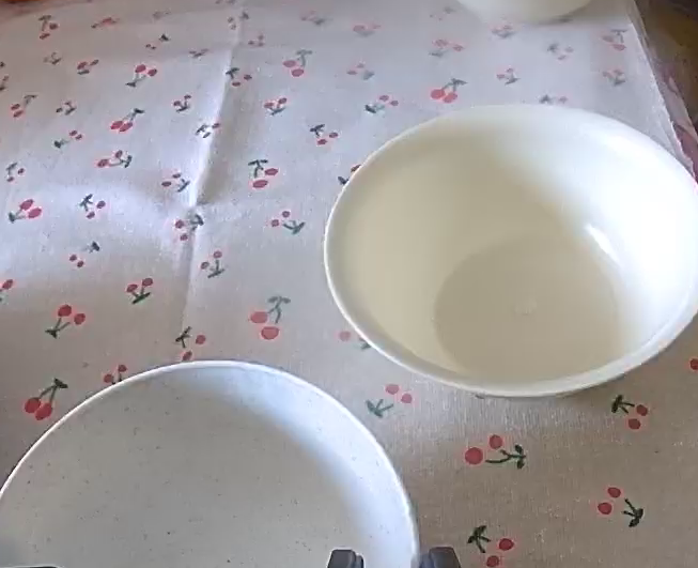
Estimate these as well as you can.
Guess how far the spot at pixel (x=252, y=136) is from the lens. 35.0 cm.
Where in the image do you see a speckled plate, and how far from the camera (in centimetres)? (x=194, y=480), 18.4 cm
